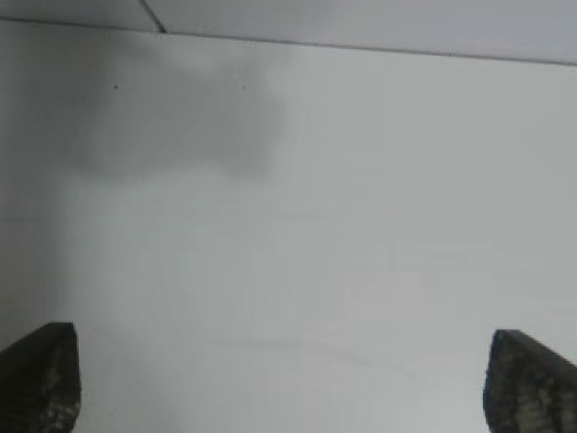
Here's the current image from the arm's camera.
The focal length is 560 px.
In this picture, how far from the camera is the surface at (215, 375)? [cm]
30.5
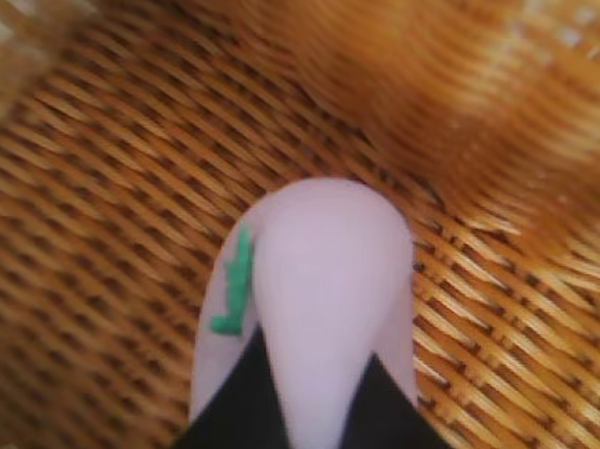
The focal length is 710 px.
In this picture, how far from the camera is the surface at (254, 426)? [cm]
8.4
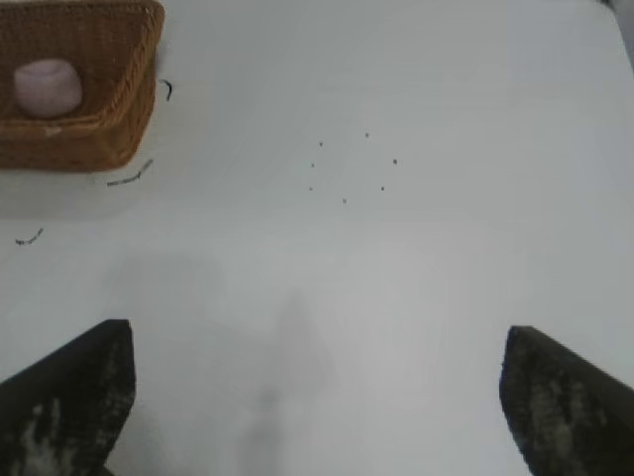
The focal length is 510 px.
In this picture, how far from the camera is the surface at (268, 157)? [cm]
48.2
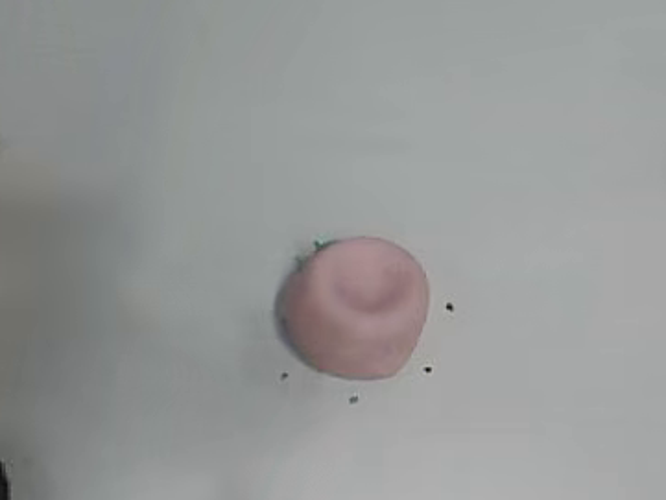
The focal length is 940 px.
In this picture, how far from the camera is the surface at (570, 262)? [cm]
45.9
